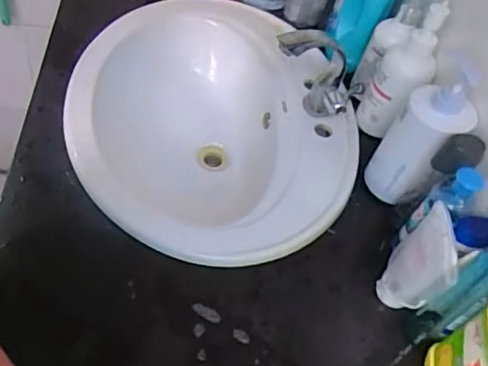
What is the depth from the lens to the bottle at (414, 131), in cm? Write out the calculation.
Edge pixels: (477, 68), (372, 194)
True size parallel to the image plane ≈ 21.1 cm
Size in the image = √((477 - 372)² + (194 - 68)²) = 164 px
Focal length ≈ 520 px
Distance from the camera = focal length × true size / size in the image = 520 × 21.1 / 164 = 66.9 cm
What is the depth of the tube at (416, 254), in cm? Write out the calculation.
Edge pixels: (450, 216), (378, 299)
True size parallel to the image plane ≈ 12.5 cm
Size in the image = √((450 - 378)² + (299 - 216)²) = 110 px
Distance from the camera = focal length × true size / size in the image = 520 × 12.5 / 110 = 59.1 cm
